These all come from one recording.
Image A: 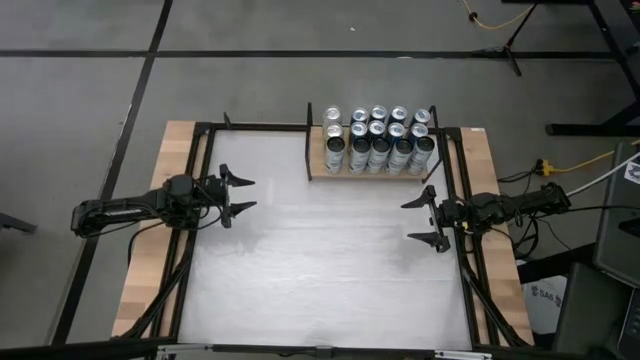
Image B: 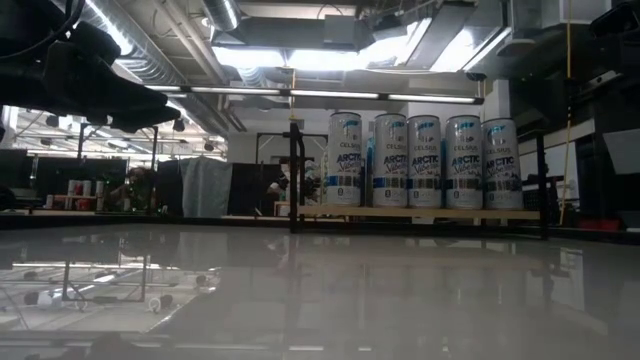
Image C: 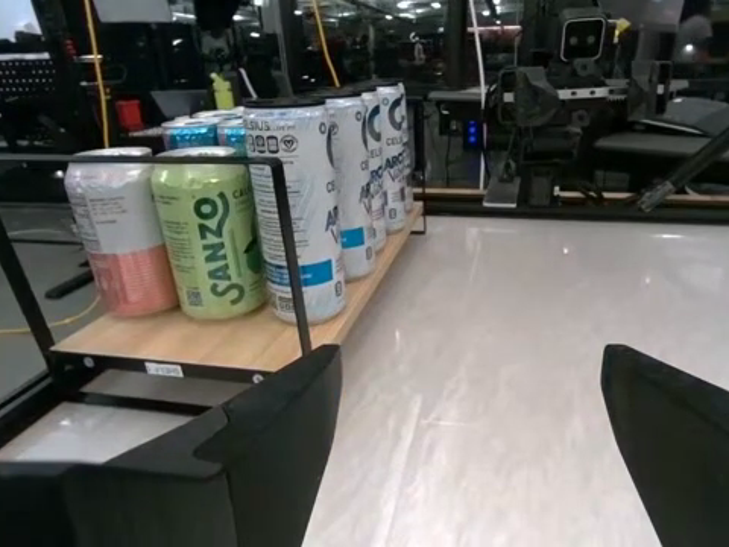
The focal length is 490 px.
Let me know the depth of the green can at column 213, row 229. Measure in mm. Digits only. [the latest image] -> 344
